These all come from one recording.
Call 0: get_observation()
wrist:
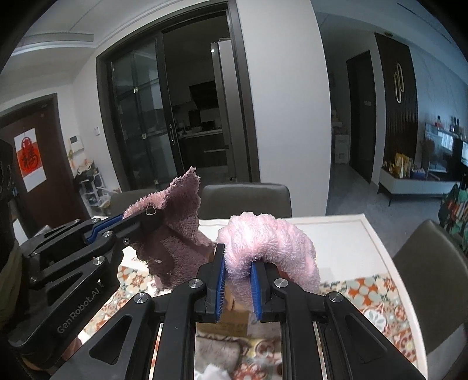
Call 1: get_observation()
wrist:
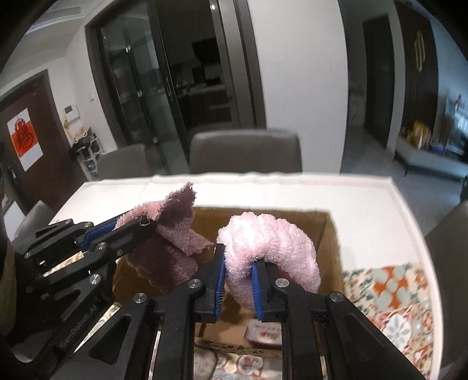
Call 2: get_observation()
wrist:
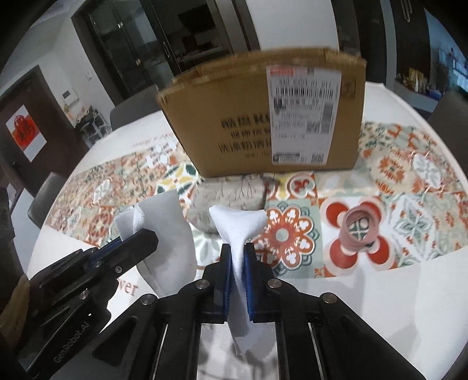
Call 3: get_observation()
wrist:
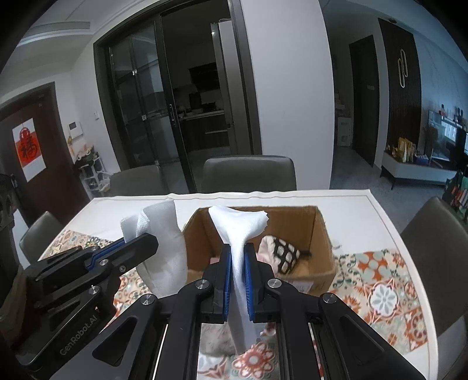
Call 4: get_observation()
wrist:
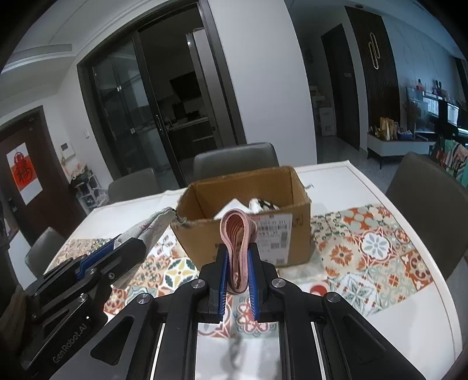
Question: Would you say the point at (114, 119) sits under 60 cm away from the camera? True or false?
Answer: false

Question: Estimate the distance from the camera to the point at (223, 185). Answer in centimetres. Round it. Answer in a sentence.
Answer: The camera is separated from the point at (223, 185) by 40 cm.

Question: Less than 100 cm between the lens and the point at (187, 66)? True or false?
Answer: false

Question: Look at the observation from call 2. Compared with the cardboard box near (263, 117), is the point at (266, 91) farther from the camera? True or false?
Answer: false

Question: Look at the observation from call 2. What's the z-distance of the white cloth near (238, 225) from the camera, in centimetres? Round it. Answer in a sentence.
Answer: The white cloth near (238, 225) has a depth from the camera of 11 cm.

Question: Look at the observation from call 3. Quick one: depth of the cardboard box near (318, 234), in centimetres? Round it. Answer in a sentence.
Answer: The range from the camera to the cardboard box near (318, 234) is 28 cm.

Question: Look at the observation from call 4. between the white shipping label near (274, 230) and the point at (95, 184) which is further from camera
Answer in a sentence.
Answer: Given the white shipping label near (274, 230) and the point at (95, 184), the farther one from the lens is the point at (95, 184).

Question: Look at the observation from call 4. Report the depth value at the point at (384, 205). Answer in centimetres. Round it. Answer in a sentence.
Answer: From the lens, the point at (384, 205) is about 38 cm away.

